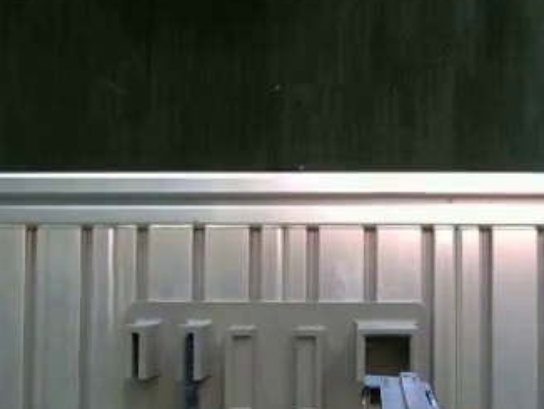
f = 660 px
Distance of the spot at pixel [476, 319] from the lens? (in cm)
About 43.4 cm from the camera.

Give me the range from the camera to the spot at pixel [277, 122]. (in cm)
Looks like 130.2 cm.

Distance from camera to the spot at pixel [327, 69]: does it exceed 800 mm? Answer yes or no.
Yes.

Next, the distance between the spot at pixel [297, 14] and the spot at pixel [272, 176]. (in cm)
~92.4 cm

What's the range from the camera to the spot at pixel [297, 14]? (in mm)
I'd say 1319 mm.

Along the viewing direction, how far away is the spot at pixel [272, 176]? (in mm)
It's roughly 465 mm from the lens.

